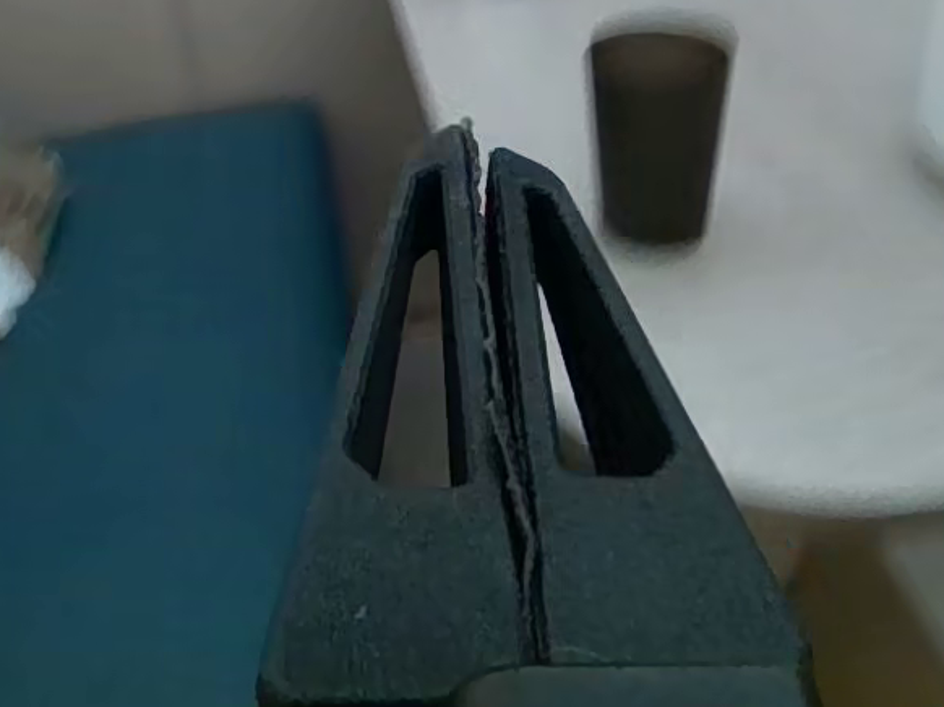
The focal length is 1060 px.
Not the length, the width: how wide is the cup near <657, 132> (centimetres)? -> 6.7 cm.
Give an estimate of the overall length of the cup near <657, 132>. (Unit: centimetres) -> 12.9 cm.
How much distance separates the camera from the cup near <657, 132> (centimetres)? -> 54.8 cm.
